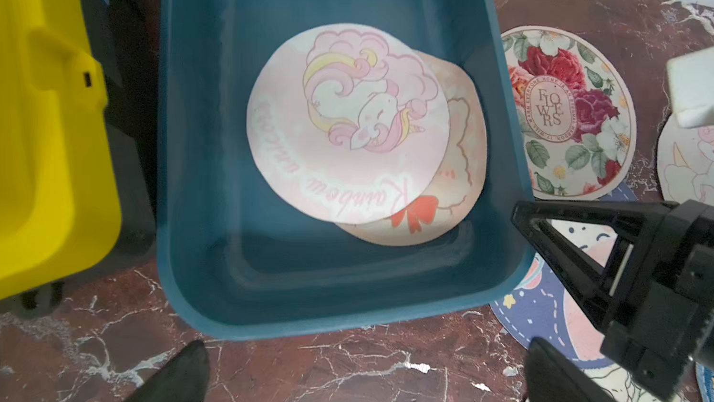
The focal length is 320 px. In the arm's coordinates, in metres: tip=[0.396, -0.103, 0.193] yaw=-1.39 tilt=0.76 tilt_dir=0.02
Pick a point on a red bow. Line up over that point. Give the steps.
Red bow: at (422, 211)
Where the gripper would land: (333, 297)
Offset right in the picture: about 0.073 m
Offset up in the picture: about 0.064 m
Picture right, in the arm's axes = (cos(yaw), sin(yaw)) = (cos(-1.39), sin(-1.39)) = (0.180, -0.984)
Picture up, in the arm's axes = (-sin(yaw), cos(yaw)) = (0.984, 0.180)
Move = offset right * picture right + offset up * picture up = 0.073 * (0.180, -0.984) + 0.064 * (0.984, 0.180) = (0.076, -0.060) m
Target = tip + move = (0.396, -0.103) + (0.076, -0.060) = (0.472, -0.163) m
Distance to move = sqrt(0.076^2 + (-0.060)^2) = 0.097 m
Lined up already (within 0.02 m)? 0.097 >= 0.02, so no
